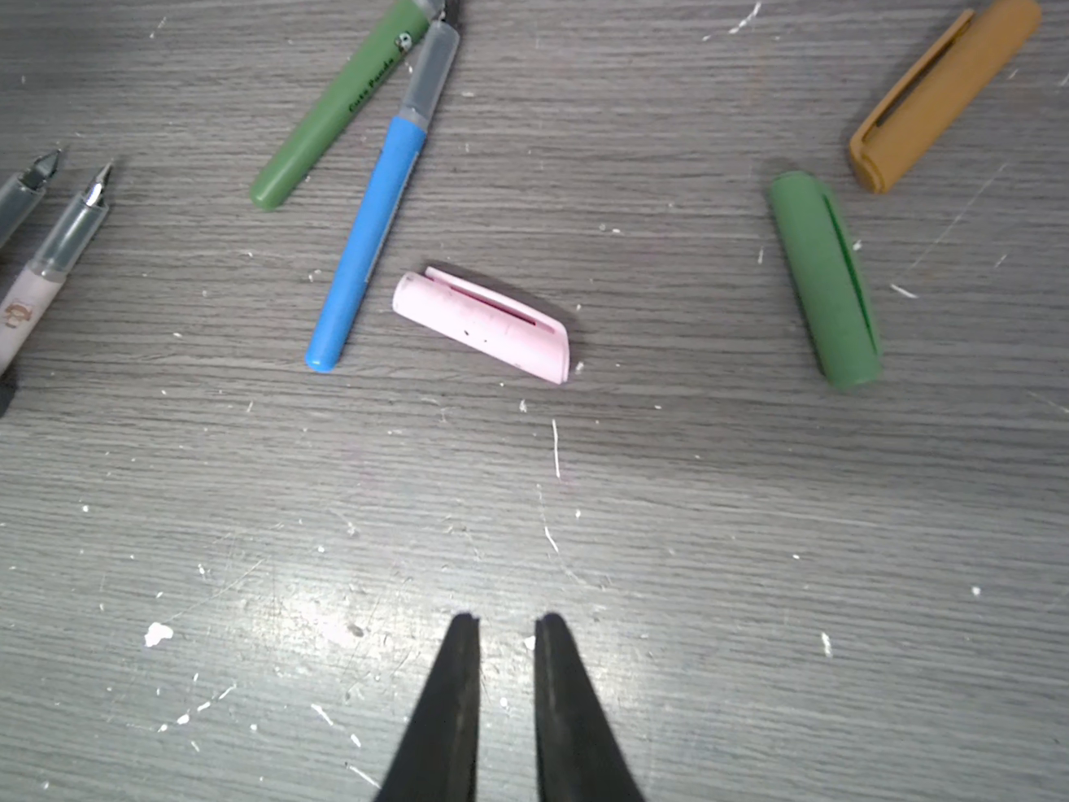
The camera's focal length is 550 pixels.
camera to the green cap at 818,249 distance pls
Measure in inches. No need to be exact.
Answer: 6 inches.
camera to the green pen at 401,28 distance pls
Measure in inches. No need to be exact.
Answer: 7 inches.
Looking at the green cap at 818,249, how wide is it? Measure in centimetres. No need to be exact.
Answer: 2 centimetres.
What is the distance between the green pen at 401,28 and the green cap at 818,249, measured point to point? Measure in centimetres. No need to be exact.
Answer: 14 centimetres.
